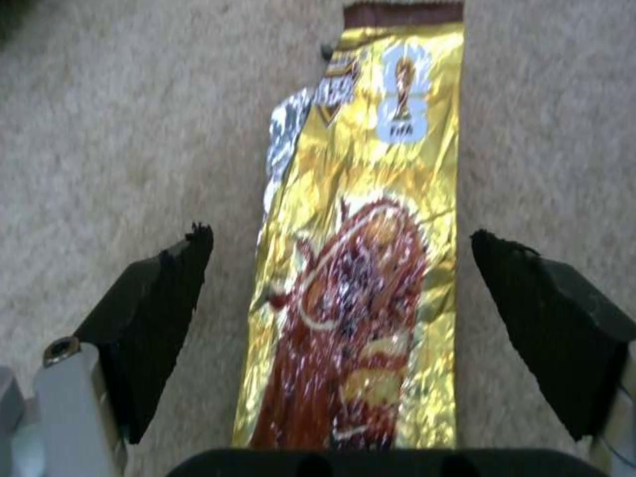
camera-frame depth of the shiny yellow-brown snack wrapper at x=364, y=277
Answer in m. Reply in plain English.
0.12 meters.
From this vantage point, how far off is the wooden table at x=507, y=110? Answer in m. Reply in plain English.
I can't answer that: there isn't a wooden table in the photo.
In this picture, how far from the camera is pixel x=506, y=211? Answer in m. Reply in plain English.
Estimated at 0.14 meters.
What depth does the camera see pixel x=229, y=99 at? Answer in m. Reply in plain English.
Looks like 0.15 meters.
